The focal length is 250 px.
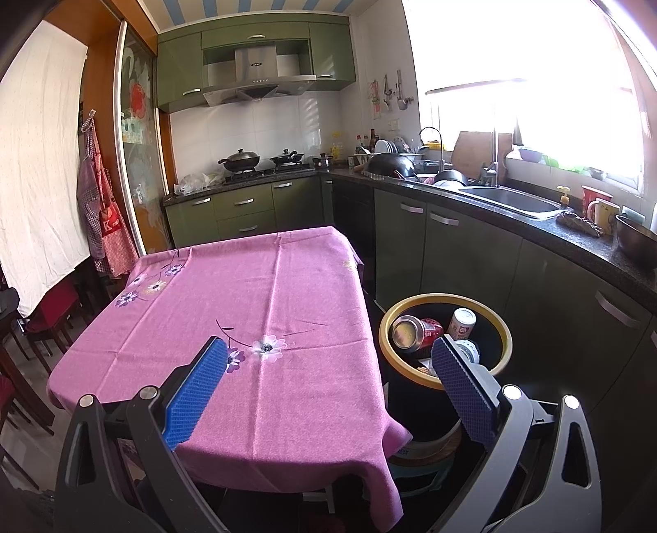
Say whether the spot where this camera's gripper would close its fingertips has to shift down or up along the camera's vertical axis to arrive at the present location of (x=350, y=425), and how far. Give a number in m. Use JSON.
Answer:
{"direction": "down", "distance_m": 0.111}

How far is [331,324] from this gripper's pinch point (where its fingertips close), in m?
0.225

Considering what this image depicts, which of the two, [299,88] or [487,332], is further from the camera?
[299,88]

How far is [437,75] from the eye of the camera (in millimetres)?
1124

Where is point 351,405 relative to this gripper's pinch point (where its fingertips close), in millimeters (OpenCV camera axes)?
(24, 100, 100)

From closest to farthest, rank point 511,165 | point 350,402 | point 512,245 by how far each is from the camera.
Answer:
1. point 350,402
2. point 512,245
3. point 511,165

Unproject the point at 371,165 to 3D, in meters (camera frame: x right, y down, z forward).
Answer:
(0.239, -0.559, 1.249)

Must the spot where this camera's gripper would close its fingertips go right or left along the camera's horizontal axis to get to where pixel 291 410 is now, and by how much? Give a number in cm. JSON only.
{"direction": "left", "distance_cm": 3.7}

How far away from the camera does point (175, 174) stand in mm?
1906

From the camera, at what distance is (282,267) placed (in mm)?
525

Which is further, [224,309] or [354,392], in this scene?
[224,309]

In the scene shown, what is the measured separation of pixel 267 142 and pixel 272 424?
2.346 metres

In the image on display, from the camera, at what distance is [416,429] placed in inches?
15.63

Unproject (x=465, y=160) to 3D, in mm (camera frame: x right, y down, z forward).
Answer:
(705, -565, 1063)

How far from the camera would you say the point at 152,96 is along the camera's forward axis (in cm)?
127.9

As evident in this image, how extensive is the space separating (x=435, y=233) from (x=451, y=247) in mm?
85

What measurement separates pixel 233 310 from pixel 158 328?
0.480 feet

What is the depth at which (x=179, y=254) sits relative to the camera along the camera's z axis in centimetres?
62.9

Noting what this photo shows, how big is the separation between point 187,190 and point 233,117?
2.662 feet

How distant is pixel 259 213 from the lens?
6.111 ft

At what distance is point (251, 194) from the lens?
5.883ft

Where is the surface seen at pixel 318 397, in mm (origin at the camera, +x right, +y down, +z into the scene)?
(-9, 133, 242)

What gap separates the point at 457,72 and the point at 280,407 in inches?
66.99

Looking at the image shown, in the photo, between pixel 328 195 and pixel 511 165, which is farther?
pixel 328 195

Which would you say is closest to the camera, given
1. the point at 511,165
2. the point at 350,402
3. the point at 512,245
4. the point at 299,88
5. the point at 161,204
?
the point at 350,402

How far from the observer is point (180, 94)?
54.52 inches

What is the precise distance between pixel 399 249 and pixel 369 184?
1.182 ft
